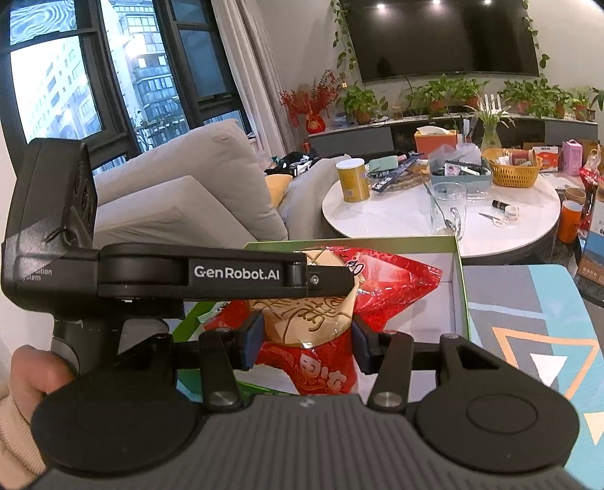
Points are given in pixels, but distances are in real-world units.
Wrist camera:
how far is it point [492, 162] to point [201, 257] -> 842 mm
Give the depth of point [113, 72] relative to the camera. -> 953 mm
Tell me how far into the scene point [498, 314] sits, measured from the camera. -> 245 mm
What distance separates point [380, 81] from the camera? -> 1947 mm
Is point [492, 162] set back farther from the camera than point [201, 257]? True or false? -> true
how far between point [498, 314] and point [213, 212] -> 459 mm
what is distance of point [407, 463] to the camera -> 36 mm
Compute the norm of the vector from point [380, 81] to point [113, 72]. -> 1937 mm
